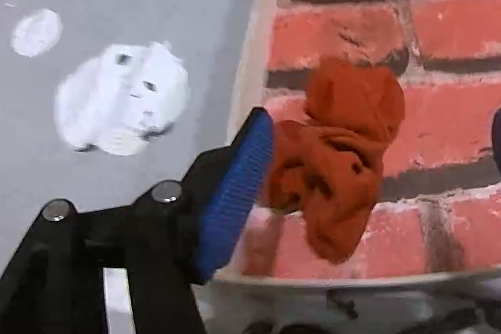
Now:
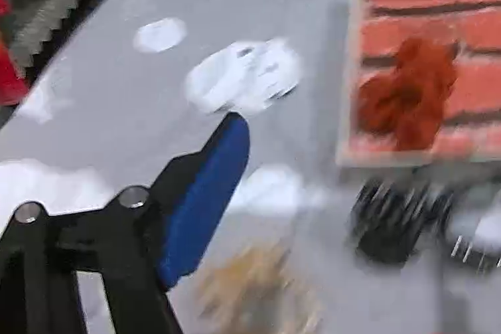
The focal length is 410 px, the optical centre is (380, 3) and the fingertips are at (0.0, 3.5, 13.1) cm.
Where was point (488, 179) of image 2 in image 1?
[446, 314]
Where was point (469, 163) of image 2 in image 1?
[417, 278]
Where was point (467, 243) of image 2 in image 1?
out of view
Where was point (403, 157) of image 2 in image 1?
[312, 275]
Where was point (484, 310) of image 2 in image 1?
out of view
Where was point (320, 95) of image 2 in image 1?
[207, 134]
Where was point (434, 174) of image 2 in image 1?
[364, 296]
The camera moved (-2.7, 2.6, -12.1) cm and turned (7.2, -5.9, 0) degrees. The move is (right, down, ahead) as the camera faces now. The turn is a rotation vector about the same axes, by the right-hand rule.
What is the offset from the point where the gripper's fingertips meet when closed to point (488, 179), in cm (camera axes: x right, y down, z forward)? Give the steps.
In image 1: (446, 314)
Lens distortion: too large to triangulate
Depth: about 22.4 cm
Right of the camera: about 6.4 cm
Down from the camera: about 10.6 cm
From the fingertips = (right, down, depth) - fingertips = (6.4, 10.6, 22.4) - (0.0, 3.5, 13.1) = (6.4, 7.1, 9.3) cm
Is that point where the fingertips would close? no
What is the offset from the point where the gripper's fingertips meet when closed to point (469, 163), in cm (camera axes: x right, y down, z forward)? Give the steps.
In image 1: (417, 278)
Lens distortion: too large to triangulate
Depth: about 23.6 cm
Right of the camera: about 5.5 cm
Down from the camera: about 9.9 cm
From the fingertips = (right, down, depth) - fingertips = (5.5, 9.9, 23.6) - (0.0, 3.5, 13.1) = (5.5, 6.4, 10.5) cm
Is that point where the fingertips would close? no
